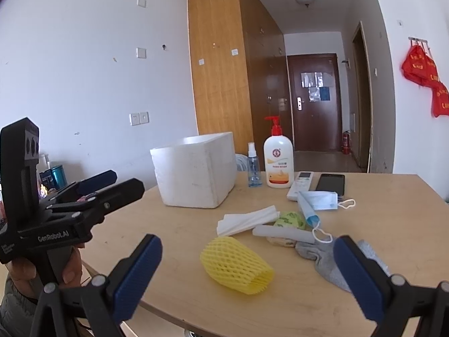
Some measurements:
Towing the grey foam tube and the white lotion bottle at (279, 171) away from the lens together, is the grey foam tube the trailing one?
yes
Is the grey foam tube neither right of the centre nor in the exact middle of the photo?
no
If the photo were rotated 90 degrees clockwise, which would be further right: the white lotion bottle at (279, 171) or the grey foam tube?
the white lotion bottle
